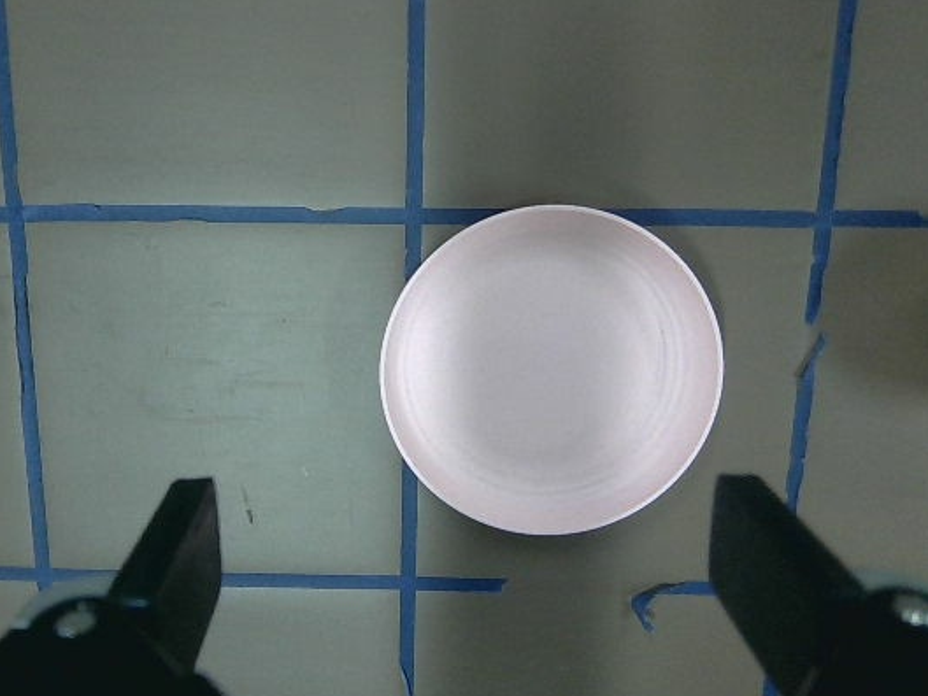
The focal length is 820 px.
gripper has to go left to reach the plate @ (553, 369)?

no

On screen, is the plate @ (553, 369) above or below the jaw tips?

above

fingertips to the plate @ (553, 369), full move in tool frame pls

right 7.2 cm, down 7.3 cm, forward 33.2 cm

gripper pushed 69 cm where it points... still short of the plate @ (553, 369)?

no

